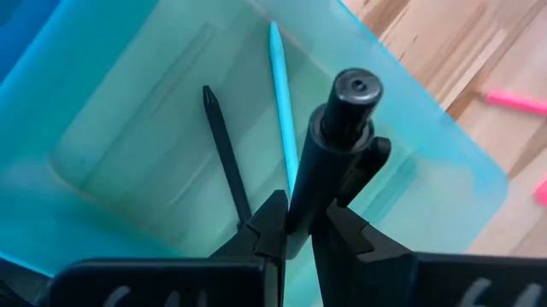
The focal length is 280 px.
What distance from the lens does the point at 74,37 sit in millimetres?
160

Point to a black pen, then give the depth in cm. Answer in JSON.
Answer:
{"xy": [224, 153], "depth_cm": 19.4}

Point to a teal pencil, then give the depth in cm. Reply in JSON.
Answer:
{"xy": [282, 97], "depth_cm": 19.7}

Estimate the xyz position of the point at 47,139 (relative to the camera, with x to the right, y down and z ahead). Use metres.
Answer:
(-0.141, -0.010, 0.170)

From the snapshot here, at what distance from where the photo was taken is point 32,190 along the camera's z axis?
6.46 inches

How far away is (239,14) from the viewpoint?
0.182m

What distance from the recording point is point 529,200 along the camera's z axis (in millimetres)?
281

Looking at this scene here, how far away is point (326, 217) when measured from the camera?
0.082 m

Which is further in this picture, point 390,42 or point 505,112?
point 505,112

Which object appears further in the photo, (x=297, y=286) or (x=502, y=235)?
(x=502, y=235)

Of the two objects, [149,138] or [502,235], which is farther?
[502,235]

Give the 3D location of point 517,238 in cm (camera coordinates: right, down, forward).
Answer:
(25.5, 8.7, 28.9)

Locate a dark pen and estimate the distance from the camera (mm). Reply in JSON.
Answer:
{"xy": [336, 128], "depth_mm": 50}

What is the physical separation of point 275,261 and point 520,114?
12.01 inches

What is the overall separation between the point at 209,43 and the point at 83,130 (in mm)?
98

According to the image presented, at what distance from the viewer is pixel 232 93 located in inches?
7.55

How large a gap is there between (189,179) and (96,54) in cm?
9.7

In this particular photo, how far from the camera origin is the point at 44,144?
0.169 m

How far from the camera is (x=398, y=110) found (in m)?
0.225

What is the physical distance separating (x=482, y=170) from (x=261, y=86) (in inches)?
8.83
